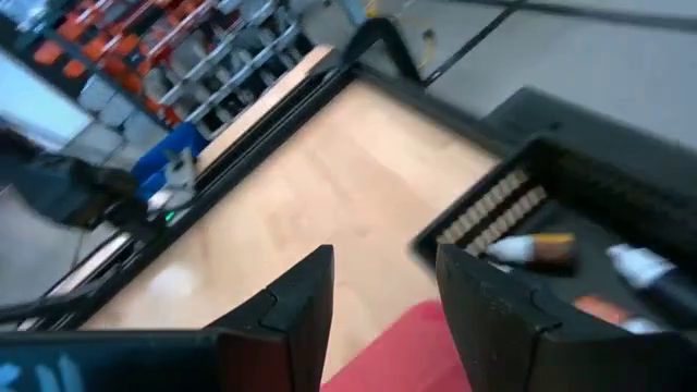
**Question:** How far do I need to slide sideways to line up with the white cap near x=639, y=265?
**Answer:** About 14.2 centimeters to the right, I think.

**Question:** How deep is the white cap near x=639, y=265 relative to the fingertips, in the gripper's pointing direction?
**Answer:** About 6.3 centimeters along the axis.

